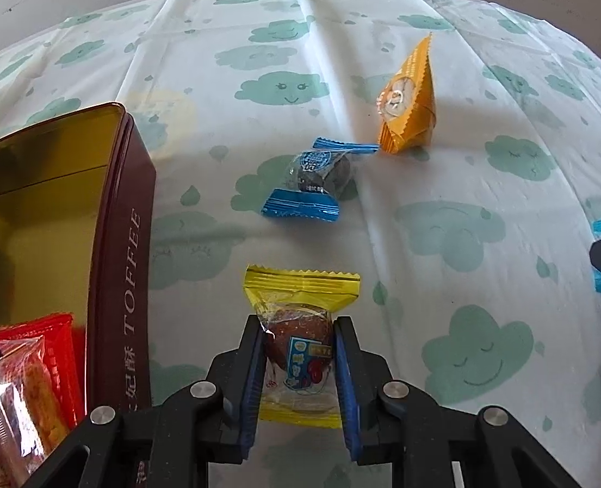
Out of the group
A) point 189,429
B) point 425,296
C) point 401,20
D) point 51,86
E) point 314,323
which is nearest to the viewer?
point 189,429

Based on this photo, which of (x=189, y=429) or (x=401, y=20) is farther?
(x=401, y=20)

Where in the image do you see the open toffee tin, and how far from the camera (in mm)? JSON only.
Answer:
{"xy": [124, 220], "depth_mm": 131}

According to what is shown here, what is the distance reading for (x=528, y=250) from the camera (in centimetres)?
16.6

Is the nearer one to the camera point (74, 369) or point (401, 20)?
point (74, 369)

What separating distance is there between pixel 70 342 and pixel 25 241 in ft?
0.299

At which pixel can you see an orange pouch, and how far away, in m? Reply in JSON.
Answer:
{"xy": [407, 106], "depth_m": 0.164}

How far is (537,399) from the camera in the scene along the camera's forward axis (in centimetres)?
12.6

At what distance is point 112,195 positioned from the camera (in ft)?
0.397

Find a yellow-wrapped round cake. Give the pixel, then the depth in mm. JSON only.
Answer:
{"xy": [301, 351], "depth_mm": 105}

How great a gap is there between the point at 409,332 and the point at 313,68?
0.206 m

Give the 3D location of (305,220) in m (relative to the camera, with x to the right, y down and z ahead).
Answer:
(0.003, -0.012, 0.172)

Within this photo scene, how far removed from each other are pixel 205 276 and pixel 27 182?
0.516ft

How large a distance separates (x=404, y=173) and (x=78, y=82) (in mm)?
300

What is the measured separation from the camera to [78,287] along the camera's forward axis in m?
0.150

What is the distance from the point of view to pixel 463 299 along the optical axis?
15.3cm

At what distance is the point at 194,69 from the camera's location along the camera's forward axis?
0.239 meters

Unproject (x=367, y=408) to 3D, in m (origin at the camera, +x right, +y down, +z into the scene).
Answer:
(0.015, 0.037, 0.069)

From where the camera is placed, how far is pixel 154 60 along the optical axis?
0.248 metres

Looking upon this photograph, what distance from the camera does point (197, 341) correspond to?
0.141 m

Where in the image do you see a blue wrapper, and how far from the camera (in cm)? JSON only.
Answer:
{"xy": [317, 180], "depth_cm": 15.9}
